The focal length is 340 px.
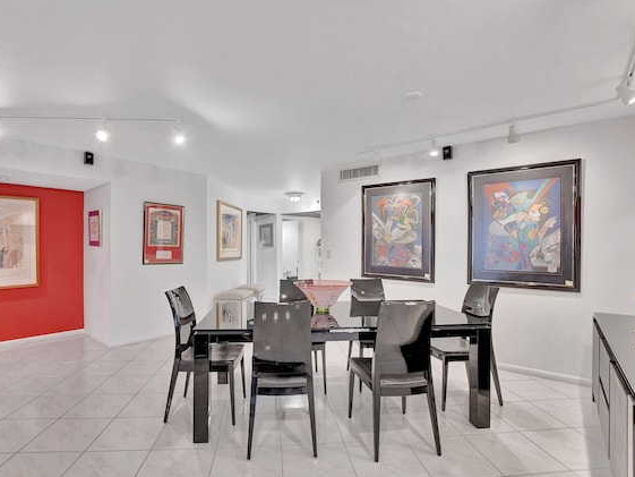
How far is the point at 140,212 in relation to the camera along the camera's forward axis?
447 centimetres

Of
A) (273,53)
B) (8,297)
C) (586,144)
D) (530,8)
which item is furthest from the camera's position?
(8,297)

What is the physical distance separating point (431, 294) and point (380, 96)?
8.05ft

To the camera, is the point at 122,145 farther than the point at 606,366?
Yes

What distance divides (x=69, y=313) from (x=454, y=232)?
17.3 ft

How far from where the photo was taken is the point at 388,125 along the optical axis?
10.6ft

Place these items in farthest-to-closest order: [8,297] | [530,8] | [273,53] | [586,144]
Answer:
[8,297] → [586,144] → [273,53] → [530,8]

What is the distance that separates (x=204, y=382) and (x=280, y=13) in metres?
2.21

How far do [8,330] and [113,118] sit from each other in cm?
334

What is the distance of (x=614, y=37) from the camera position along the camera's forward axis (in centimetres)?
195

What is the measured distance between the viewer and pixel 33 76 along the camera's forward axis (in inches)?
84.5

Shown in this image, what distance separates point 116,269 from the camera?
4.21m

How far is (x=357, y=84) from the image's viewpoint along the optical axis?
7.86 feet

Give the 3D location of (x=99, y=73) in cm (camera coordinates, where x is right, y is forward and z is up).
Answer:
(-140, 213, 106)

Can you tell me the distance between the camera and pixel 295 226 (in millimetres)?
9084

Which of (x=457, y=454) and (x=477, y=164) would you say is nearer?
(x=457, y=454)

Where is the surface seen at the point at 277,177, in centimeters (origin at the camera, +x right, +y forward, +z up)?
(-65, 547, 98)

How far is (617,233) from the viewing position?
3.19 m

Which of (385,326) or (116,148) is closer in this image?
(385,326)

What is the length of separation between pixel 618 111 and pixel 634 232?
41.5 inches

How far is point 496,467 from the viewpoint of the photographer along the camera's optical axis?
6.81 feet

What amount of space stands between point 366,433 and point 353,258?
8.52ft

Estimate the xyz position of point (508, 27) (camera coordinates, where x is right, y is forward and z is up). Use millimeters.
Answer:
(986, 1824, 1091)
